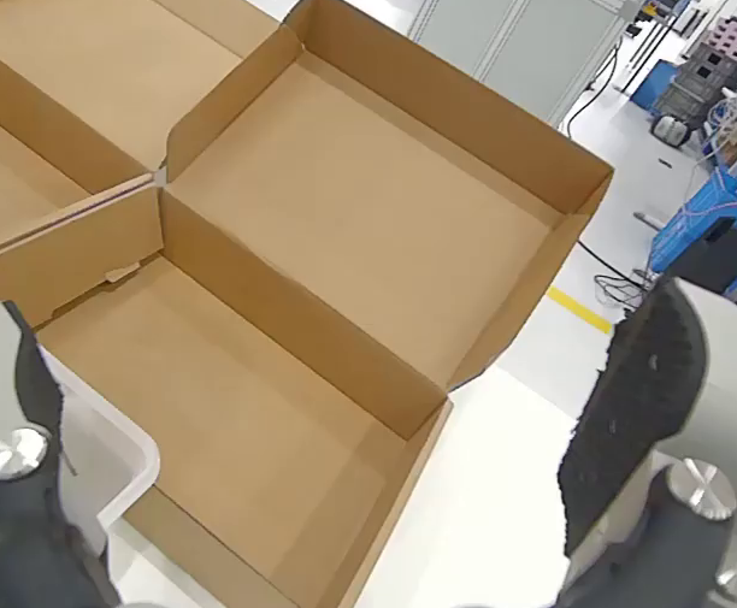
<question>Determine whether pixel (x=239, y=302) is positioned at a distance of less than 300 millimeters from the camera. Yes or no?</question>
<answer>no</answer>
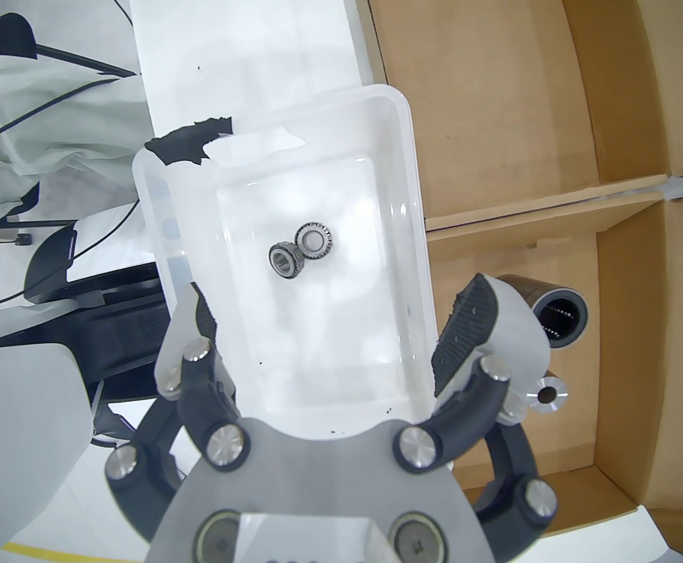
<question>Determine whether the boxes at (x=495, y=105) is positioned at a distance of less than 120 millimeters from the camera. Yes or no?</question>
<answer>no</answer>
